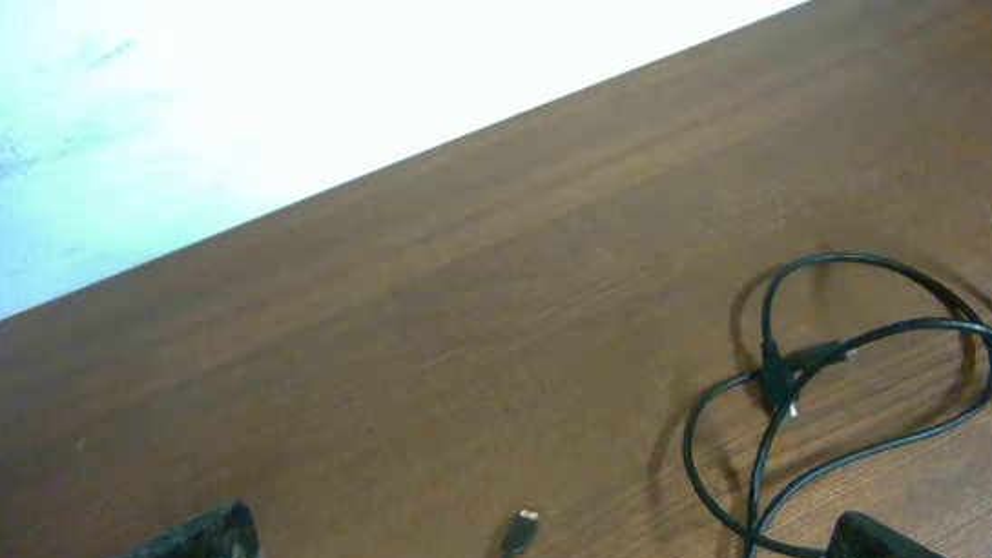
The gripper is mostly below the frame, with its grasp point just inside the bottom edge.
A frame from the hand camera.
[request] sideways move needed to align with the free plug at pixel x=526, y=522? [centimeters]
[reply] 1.7 centimeters left
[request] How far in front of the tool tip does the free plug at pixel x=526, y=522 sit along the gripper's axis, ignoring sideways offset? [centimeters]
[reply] Roughly 20.6 centimeters
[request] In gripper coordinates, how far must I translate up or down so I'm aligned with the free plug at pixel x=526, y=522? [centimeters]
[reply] 19.6 centimeters down
